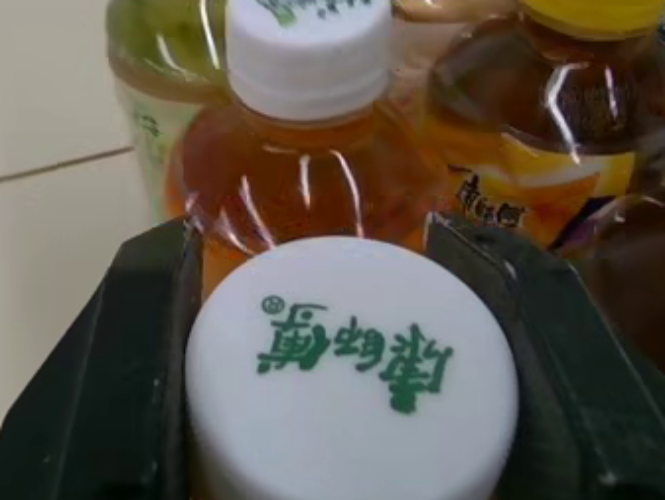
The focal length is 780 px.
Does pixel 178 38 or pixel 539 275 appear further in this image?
pixel 178 38

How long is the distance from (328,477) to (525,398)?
0.75 inches

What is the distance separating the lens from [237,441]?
68 millimetres

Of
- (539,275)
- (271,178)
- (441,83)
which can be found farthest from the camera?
(441,83)

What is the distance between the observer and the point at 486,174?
17.2cm

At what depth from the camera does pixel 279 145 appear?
140mm

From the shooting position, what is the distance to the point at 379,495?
6.6 centimetres

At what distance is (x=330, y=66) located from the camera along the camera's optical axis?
12.5 cm

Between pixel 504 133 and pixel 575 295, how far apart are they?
91 mm

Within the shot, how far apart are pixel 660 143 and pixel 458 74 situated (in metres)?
0.044

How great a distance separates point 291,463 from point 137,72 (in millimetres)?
145

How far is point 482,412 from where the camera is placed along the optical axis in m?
0.071

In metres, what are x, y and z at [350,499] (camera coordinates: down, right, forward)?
(0.020, 0.001, 0.065)

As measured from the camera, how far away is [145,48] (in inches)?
7.31

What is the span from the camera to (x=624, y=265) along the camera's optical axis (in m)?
0.137

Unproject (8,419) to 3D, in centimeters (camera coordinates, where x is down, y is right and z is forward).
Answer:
(1.4, -2.6, 6.3)

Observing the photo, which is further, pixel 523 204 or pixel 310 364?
pixel 523 204

